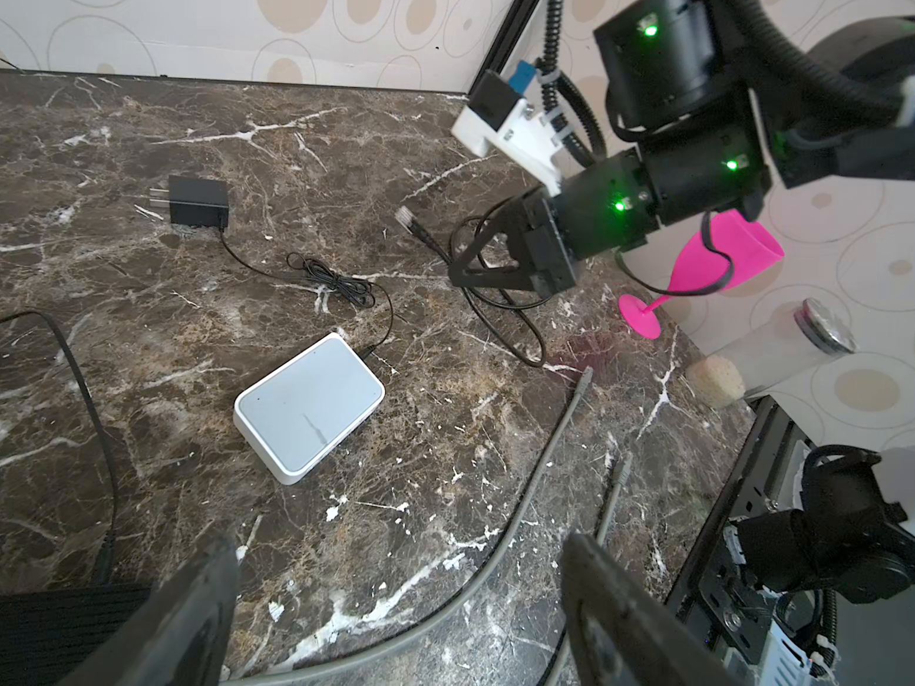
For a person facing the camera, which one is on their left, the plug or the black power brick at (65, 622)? the plug
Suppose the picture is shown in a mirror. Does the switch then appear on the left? no
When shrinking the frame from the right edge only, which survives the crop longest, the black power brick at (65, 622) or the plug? the black power brick
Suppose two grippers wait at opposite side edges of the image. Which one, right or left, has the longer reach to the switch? right
